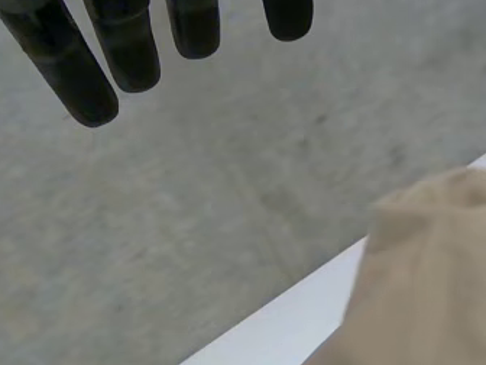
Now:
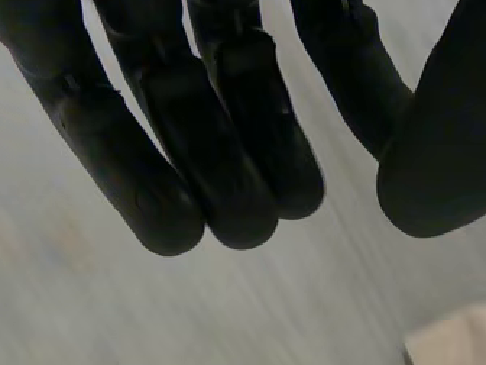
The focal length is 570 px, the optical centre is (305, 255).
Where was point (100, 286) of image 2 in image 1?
out of view
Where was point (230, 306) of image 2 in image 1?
[49, 143]
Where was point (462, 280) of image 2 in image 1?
[252, 116]
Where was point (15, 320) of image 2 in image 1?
out of view
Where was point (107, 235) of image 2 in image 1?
out of view
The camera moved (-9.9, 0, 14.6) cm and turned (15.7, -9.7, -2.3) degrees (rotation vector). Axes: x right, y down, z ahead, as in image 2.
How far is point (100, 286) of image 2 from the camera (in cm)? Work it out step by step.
Match in image 1: out of view, so can't triangulate
Depth ≈ 49.1 cm
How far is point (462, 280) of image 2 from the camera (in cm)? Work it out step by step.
Match in image 1: (252, 116)
Lens distortion: small
With the camera's turn undone = (252, 116) rotated by (-15.7, 9.7, 2.3) degrees = (352, 275)
Parallax in x = 352 - 462 = -110 px
Pixels from centre = 352 - 305 = 47 px
Depth = (focal length × move right - pixels from centre × move ahead) / parallax = (570 × (-9.9) - 47 × 14.6) / (-110) = (-5643 - 686.2) / (-110) = -6329.2 / (-110) = 57.5 cm
